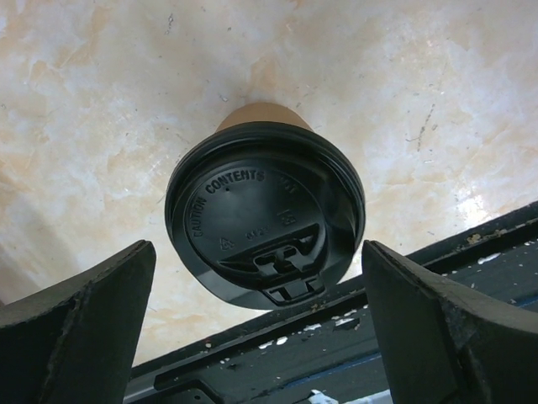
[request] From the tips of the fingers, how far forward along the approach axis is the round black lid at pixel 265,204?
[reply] I'd say 1.0 centimeters.
